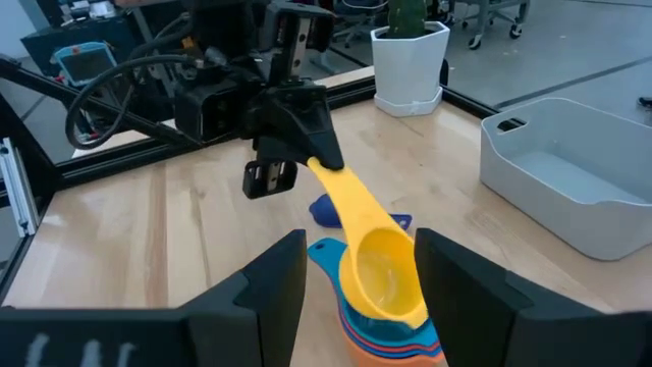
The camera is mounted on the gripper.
1. Looking at the image, how far left or right of the fingertips is the yellow cup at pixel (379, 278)? Answer in a sentence.
My estimate is 0.027 m right.
2. In the wrist camera, up or down from the end effector centerline, how far is the yellow cup? Tell me briefly.
Estimate: 0.091 m down.
3. Approach-axis distance from fingertips to the yellow cup, please. Tell me briefly.
0.103 m more.
